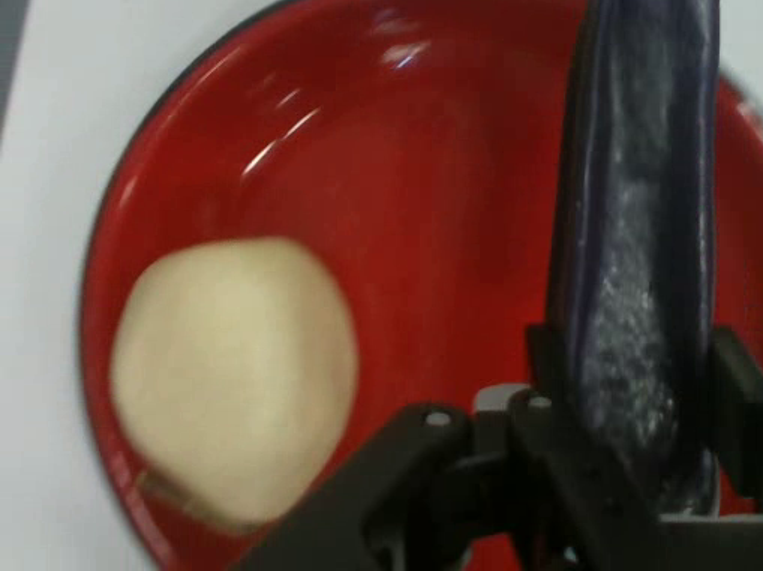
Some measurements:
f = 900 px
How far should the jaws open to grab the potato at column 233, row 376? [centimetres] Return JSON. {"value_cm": 7.3}
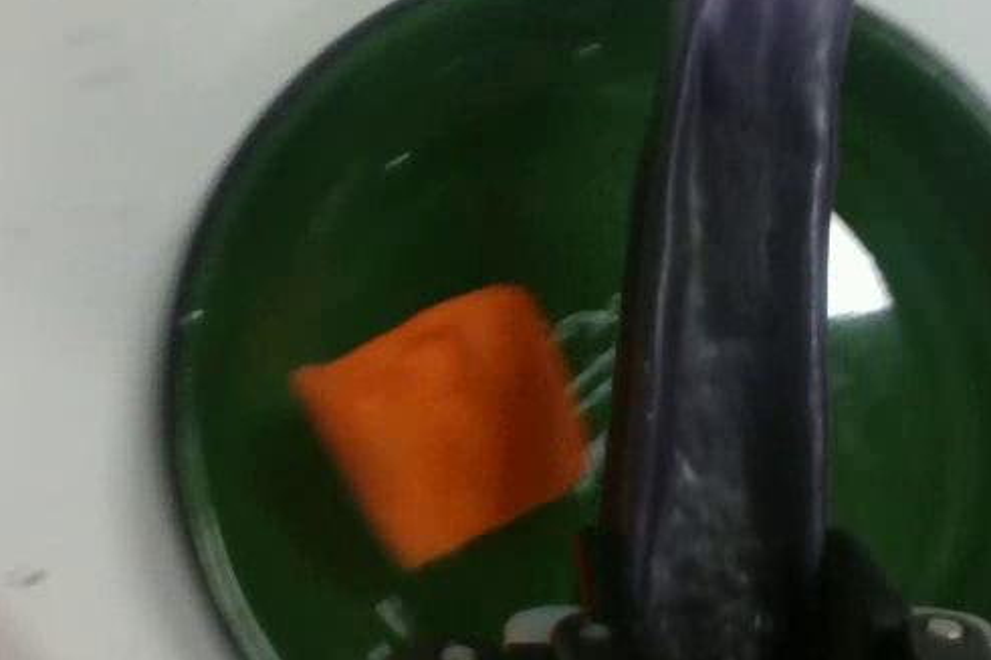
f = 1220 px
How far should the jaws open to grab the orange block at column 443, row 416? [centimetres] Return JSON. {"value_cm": 5.1}
